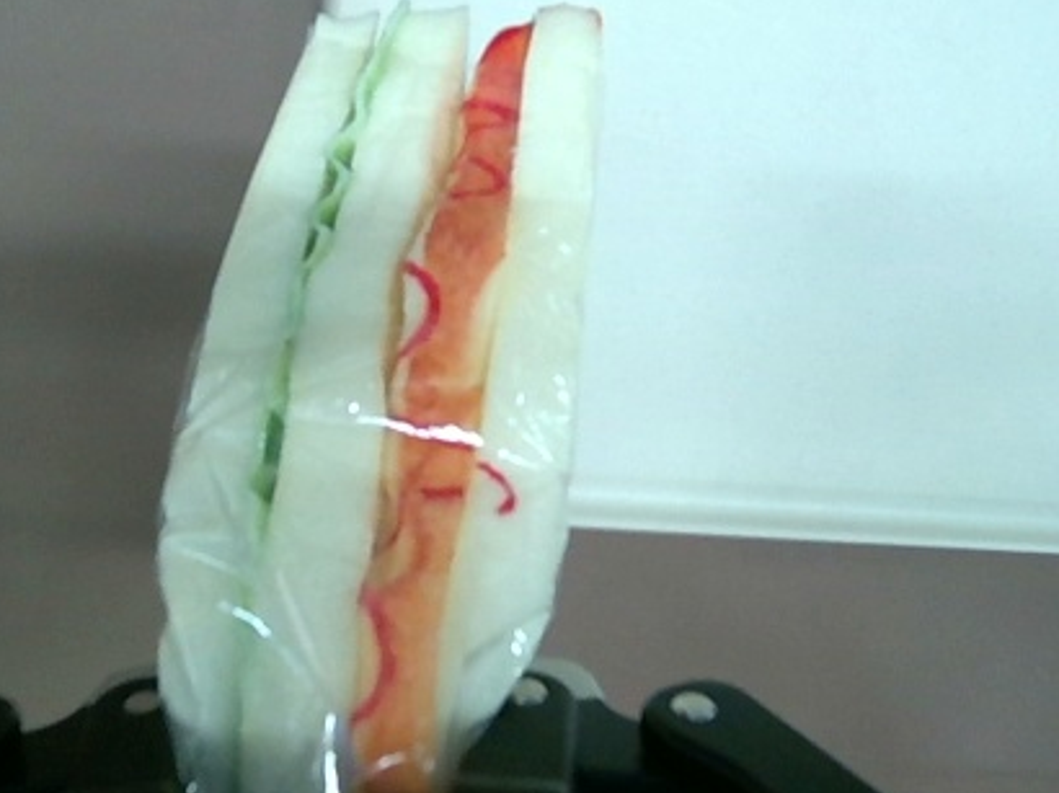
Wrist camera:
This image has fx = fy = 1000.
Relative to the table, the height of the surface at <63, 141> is zero centimetres.
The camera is thirty-seven centimetres above the table.
